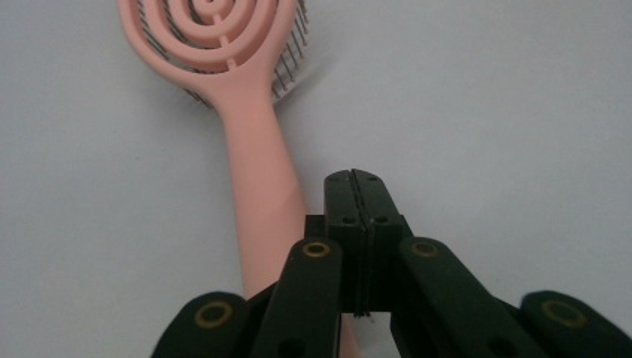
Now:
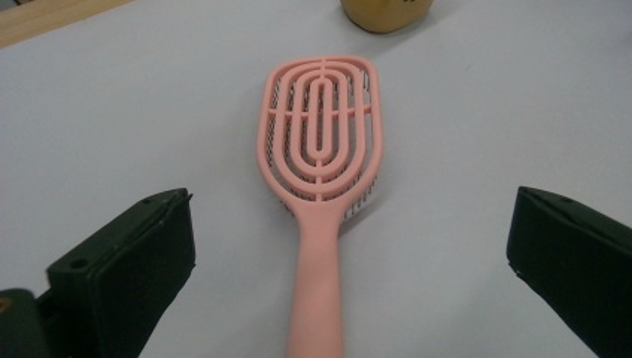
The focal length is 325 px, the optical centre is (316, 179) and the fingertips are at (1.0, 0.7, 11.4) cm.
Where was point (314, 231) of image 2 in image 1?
[239, 109]
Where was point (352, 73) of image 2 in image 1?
out of view
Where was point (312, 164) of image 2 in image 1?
[208, 23]
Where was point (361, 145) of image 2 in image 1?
out of view
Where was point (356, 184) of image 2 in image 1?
[273, 25]
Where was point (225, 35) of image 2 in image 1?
out of view
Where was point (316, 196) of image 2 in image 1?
[227, 62]
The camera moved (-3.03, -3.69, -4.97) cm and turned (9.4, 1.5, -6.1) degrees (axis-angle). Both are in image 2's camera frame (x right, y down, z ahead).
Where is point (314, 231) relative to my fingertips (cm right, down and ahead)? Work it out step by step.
In image 1: (239, 109)
Lens distortion: small
Corrected for the turn = (239, 109) rotated by (-9.4, -1.5, 6.1) degrees = (237, 155)
Parallax in x = 237 - 314 = -77 px
Pixels from centre = 237 - 316 = -79 px
Depth = (focal length × move right - pixels from centre × move ahead) / parallax = (325 × (-3.03) - (-79) × (-4.97)) / (-77) = (-984.75 - 392.63) / (-77) = -1377.38 / (-77) = 17.9 cm
Right of the camera = (x - centre x) × depth / focal length = (314 - 316) × 17.9 / 325 = -0.1 cm
Down from the camera = (y - centre y) × depth / focal length = (231 - 179) × 17.9 / 325 = 2.9 cm
From the fingertips = (right, down, depth) - fingertips = (-0.1, 2.9, 17.9) - (1.0, 0.7, 11.4) = (-1.1, 2.2, 6.5) cm
Would the fingertips close on that exact spot? no
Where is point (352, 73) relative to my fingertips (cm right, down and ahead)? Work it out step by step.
In image 1: out of view, so can't triangulate
Depth ≈ 20.8 cm
Right of the camera = (x - centre x) × depth / focal length = (352 - 316) × 20.8 / 325 = 2.3 cm
Down from the camera = (y - centre y) × depth / focal length = (73 - 179) × 20.8 / 325 = -6.8 cm
From the fingertips = (right, down, depth) - fingertips = (2.3, -6.8, 20.8) - (1.0, 0.7, 11.4) = (1.3, -7.5, 9.4) cm
Would the fingertips close on that exact spot? no
